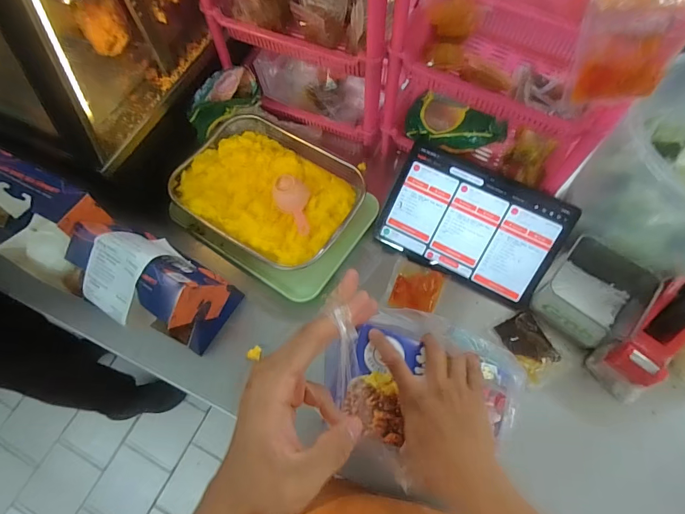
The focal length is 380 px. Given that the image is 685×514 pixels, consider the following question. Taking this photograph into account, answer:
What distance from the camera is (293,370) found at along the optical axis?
0.244m

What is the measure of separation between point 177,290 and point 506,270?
1.483 feet

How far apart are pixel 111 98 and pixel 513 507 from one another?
2.414 ft

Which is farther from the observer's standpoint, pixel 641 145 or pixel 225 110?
pixel 225 110

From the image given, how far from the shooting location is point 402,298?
58.0 centimetres

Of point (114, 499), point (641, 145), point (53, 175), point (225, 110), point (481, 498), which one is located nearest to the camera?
point (481, 498)

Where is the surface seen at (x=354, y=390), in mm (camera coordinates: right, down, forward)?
(12, 137, 391)

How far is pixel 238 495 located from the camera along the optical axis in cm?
24.0

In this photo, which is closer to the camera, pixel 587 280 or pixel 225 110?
pixel 587 280

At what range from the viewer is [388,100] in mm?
585

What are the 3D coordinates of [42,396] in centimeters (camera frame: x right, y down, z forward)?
(-88.2, 41.0, 112.5)

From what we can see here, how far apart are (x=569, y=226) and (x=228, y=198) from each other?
50.4 centimetres

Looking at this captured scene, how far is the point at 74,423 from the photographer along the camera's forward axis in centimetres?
135.1

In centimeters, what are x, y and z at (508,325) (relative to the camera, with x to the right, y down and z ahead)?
(24.4, 10.0, 56.0)

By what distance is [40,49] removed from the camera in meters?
0.413

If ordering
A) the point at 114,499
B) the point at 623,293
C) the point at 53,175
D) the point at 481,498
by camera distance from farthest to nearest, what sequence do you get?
1. the point at 114,499
2. the point at 623,293
3. the point at 53,175
4. the point at 481,498

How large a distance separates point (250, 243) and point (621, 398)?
55.6 cm

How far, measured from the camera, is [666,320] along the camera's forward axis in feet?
1.614

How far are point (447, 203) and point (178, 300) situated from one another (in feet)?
1.298

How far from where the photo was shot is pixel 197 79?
0.658 meters

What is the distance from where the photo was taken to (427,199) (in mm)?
585

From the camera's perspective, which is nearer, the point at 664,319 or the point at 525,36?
the point at 664,319

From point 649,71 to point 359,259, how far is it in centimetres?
40.3
